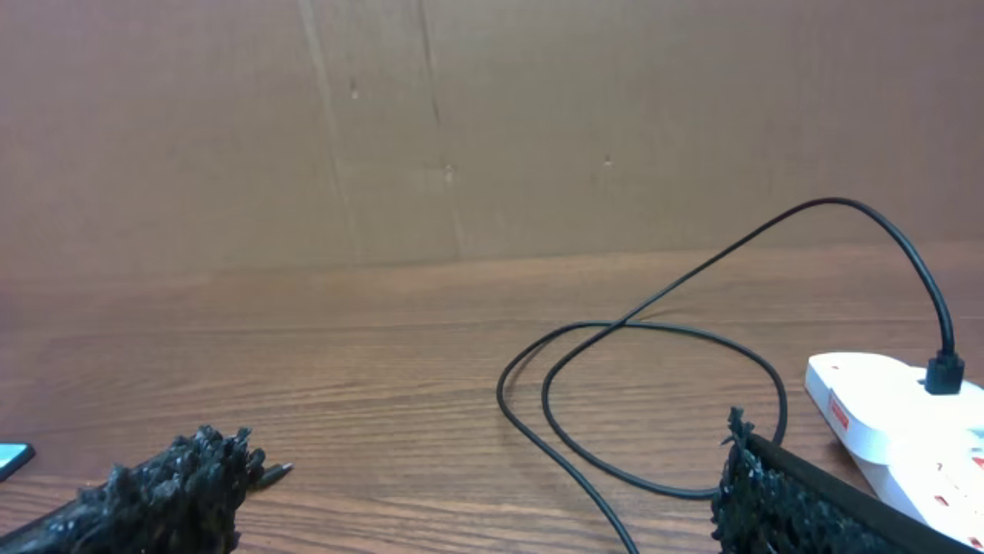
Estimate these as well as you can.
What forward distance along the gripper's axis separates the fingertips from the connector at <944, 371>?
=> ~145 mm
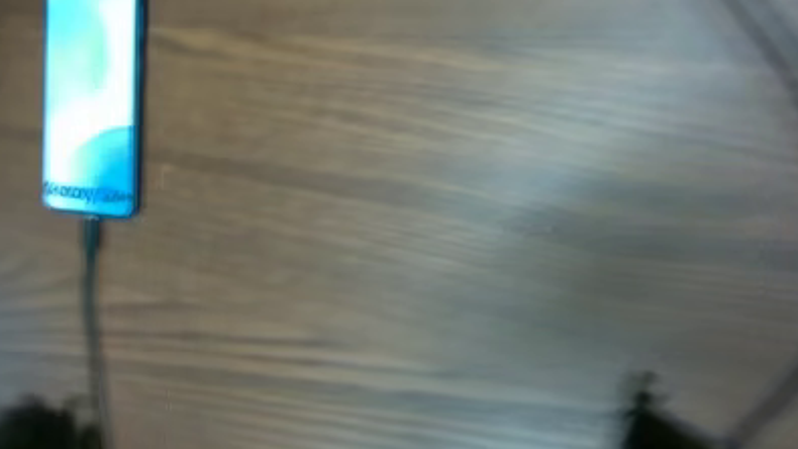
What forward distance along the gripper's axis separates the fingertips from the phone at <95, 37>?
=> ~337 mm
